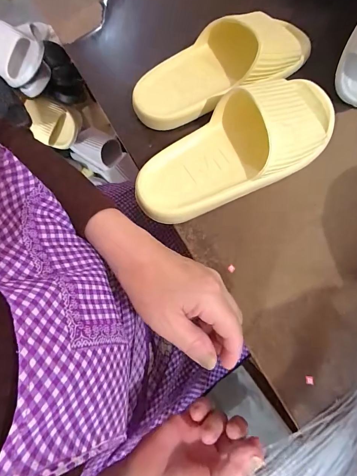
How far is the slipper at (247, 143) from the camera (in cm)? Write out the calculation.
Opposite edges: (135, 196), (330, 99)
Real size across the view ≈ 23.4 cm
Size in pixels = √((330 - 135)² + (196 - 99)²) = 218 px
Focal length ≈ 300 px
Distance = focal length · real size / size in pixels = 300 · 23.4 / 218 = 32.2 cm
